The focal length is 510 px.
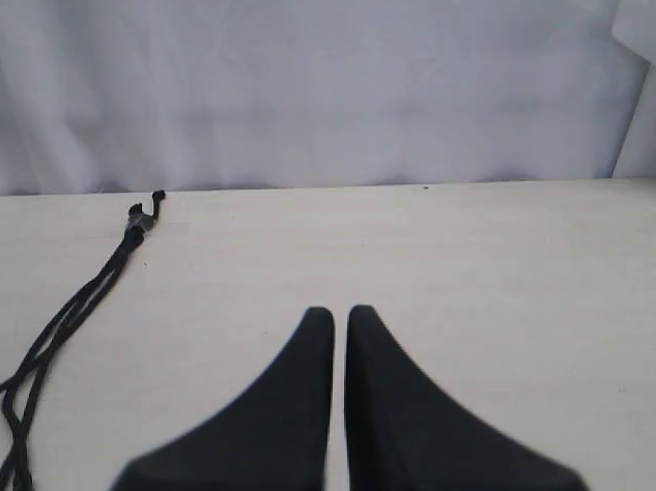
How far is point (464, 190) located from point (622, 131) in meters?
0.23

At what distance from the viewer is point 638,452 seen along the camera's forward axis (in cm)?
36.5

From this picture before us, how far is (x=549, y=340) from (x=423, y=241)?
0.19 meters

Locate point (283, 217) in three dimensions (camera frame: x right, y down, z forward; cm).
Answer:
(-5.9, -3.8, 67.0)

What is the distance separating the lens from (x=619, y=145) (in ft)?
2.37

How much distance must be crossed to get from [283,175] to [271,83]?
0.14m

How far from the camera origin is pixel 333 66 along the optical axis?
25.26 inches

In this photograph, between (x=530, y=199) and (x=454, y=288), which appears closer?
(x=454, y=288)

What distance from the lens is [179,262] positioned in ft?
1.91

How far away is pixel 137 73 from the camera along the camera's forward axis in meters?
0.64

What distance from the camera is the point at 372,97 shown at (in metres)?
0.67

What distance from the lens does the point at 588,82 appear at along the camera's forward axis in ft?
2.18

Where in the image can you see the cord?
[68, 308]

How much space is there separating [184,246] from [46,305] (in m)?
0.16

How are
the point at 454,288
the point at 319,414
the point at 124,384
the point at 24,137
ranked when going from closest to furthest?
the point at 319,414 → the point at 124,384 → the point at 454,288 → the point at 24,137

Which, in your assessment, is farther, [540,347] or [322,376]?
[540,347]

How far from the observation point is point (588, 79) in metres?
0.66

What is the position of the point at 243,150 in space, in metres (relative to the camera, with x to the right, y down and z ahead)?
(-0.119, -0.133, 0.711)
